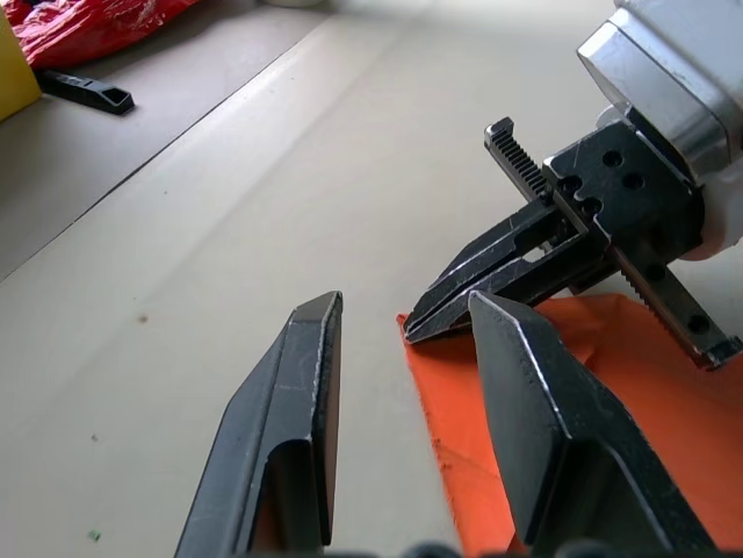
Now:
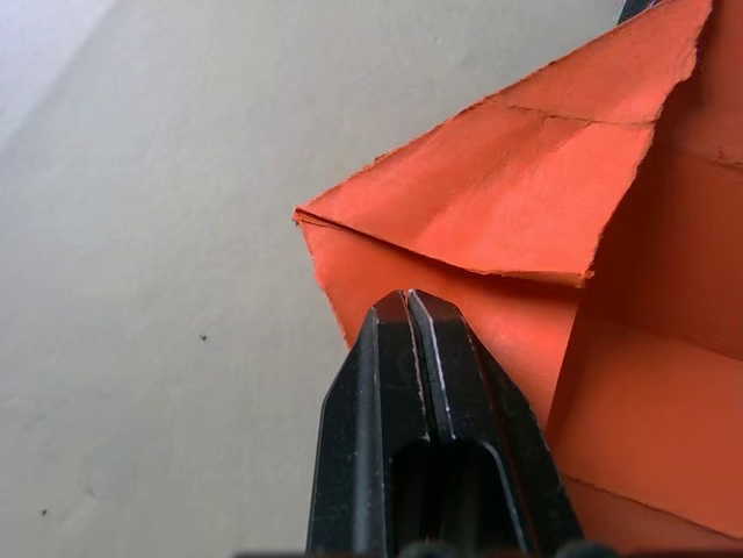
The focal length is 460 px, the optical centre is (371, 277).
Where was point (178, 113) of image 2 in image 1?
[332, 236]
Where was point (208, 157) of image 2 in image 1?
[349, 270]
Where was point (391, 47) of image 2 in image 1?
[473, 225]
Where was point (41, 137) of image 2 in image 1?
[245, 231]
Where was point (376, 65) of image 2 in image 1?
[462, 236]
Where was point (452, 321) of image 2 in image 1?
on the gripper
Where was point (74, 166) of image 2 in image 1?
[264, 255]
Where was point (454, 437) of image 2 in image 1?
on the gripper
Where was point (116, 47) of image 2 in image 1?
[298, 183]
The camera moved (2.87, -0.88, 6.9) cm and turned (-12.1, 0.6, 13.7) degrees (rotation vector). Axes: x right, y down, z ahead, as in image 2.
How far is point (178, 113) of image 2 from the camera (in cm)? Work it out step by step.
Match in image 1: (332, 236)
Lens distortion: small
With the camera's turn undone = (332, 236) rotated by (12.1, -0.6, -13.7) degrees = (305, 147)
Parallax in x = 305 - 178 = 127 px
Pixels from centre = 305 - 371 = -66 px
Depth = (focal length * move right - pixels from centre * move ahead) / parallax = (460 * 2.87 - (-66) * 6.9) / 127 = (1320.2 - (-455.4)) / 127 = 1775.6 / 127 = 14.0 cm
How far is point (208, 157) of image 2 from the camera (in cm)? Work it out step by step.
Match in image 1: (349, 270)
Lens distortion: small
With the camera's turn undone = (349, 270) rotated by (12.1, -0.6, -13.7) degrees = (331, 178)
Parallax in x = 331 - 208 = 123 px
Pixels from centre = 331 - 371 = -40 px
Depth = (focal length * move right - pixels from centre * move ahead) / parallax = (460 * 2.87 - (-40) * 6.9) / 123 = (1320.2 - (-276)) / 123 = 1596.2 / 123 = 13.0 cm
